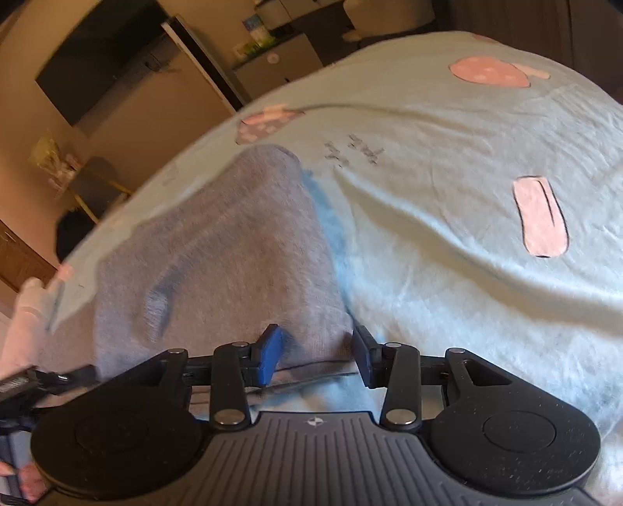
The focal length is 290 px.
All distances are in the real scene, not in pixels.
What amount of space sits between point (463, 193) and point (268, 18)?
61.55 inches

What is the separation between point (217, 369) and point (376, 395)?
12.3cm

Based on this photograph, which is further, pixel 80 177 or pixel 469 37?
pixel 80 177

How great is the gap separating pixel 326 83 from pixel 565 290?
0.51m

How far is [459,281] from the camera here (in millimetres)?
182

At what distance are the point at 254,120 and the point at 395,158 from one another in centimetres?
34.7

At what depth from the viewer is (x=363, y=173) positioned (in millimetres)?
294

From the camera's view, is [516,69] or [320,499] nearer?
[320,499]

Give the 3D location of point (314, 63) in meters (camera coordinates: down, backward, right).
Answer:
(-1.018, -1.234, -0.002)

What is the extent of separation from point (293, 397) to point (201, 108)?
1.94m

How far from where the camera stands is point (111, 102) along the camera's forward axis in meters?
1.41

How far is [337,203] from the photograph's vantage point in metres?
0.29

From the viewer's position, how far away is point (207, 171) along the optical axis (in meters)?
0.48

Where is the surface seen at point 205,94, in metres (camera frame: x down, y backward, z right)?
(-1.081, -1.553, -0.698)

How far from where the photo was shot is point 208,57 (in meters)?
1.24

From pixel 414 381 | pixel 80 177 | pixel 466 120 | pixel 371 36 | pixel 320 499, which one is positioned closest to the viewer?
pixel 320 499

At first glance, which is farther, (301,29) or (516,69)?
(301,29)

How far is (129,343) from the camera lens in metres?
0.21

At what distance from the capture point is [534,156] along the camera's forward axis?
0.20 m

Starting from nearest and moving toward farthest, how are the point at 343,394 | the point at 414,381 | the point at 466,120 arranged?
the point at 414,381 → the point at 343,394 → the point at 466,120

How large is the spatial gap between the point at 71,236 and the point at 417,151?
2402 mm

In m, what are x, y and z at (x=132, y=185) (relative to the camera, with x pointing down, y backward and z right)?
(-0.589, -1.844, -1.374)

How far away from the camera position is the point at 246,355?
0.10m
